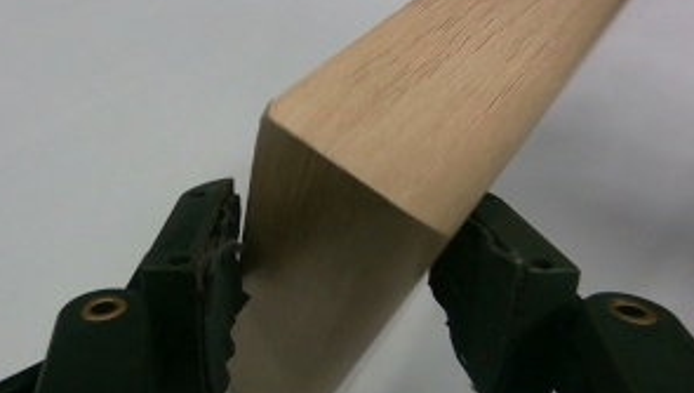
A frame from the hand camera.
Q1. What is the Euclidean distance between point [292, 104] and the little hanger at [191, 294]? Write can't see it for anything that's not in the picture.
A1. can't see it

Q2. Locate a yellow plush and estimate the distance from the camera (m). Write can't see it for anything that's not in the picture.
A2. can't see it

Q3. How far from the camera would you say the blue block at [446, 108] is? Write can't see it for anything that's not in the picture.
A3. can't see it

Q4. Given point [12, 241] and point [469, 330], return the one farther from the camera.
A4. Point [12, 241].

